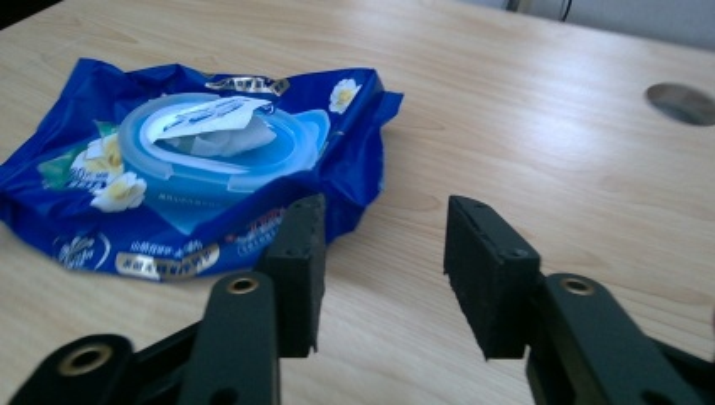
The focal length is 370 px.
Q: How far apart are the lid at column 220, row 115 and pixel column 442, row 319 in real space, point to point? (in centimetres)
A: 15.0 centimetres
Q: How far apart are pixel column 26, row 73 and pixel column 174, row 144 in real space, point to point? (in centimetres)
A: 21.4 centimetres
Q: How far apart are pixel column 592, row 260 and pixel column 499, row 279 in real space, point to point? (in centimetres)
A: 15.0 centimetres
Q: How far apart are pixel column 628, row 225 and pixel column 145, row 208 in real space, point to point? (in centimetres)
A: 25.4 centimetres
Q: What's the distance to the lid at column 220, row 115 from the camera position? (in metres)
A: 0.189 metres
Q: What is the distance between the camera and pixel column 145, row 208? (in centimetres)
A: 17.9 centimetres
